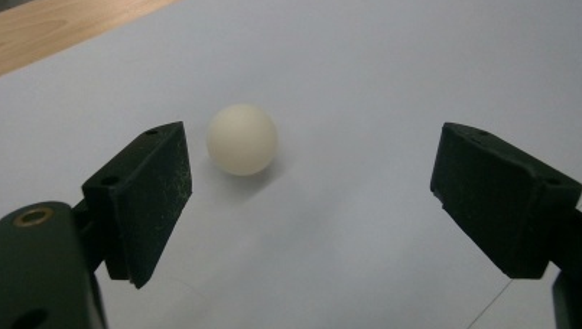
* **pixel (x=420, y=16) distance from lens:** 0.26 metres.
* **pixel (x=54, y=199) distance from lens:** 0.18 metres.
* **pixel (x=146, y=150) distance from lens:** 0.08 metres.
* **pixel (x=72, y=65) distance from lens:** 0.22 metres.
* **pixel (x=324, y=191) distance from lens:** 0.18 metres.
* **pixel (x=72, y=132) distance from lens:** 0.20 metres.
